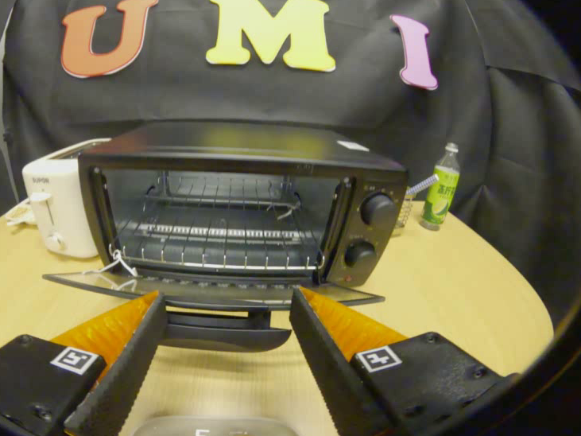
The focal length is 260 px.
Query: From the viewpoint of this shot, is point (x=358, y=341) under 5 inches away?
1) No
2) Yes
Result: 2)
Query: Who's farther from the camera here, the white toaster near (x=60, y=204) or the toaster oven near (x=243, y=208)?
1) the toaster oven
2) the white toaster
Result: 1)
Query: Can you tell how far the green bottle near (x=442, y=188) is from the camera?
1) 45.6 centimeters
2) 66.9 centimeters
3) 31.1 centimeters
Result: 1)
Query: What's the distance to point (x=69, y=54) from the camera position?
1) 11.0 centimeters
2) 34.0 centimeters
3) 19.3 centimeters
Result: 2)
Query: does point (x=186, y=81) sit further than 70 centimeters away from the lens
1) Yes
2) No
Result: 2)
